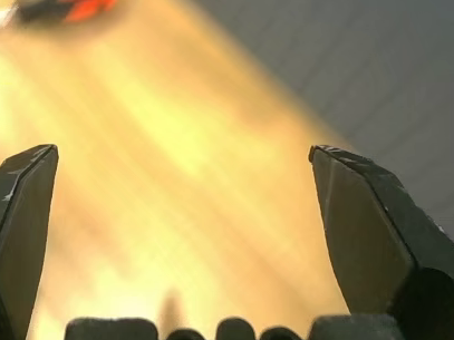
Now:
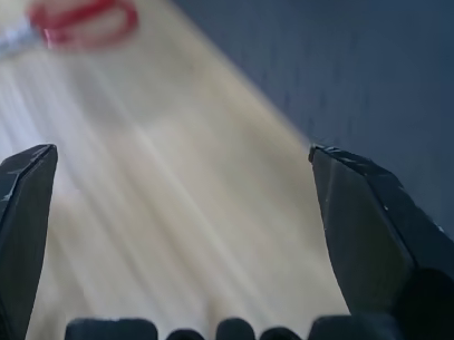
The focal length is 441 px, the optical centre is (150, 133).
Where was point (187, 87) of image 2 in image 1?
[130, 7]
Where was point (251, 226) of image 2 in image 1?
[193, 120]
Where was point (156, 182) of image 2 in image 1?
[112, 89]
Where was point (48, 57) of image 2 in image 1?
out of view
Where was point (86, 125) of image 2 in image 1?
[43, 44]
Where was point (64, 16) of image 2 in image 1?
out of view
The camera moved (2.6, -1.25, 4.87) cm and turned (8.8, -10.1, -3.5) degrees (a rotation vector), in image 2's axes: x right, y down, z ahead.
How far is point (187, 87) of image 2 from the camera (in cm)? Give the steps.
Match in image 1: (130, 7)
Lens distortion: small
With the camera's turn undone = (130, 7) rotated by (-8.8, 10.1, 3.5) degrees = (213, 78)
Shift in x = 213 - 187 = 26 px
Pixels from centre = 213 - 150 = 63 px
Depth = (focal length * move right - pixels from centre * move ahead) / shift = (441 * 2.6 - 63 * 4.87) / 26 = (1146.6 - 306.81) / 26 = 839.79 / 26 = 32.3 cm
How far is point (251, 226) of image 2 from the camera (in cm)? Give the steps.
Match in image 1: (193, 120)
Lens distortion: small
With the camera's turn undone = (193, 120) rotated by (-8.8, 10.1, 3.5) degrees = (273, 194)
Shift in y = 194 - 226 = -32 px
Pixels from centre = 194 - 133 = 61 px
Depth = (focal length * move down - pixels from centre * move ahead) / shift = (441 * (-1.25) - 61 * 4.87) / (-32) = (-551.25 - 297.07) / (-32) = -848.32 / (-32) = 26.5 cm
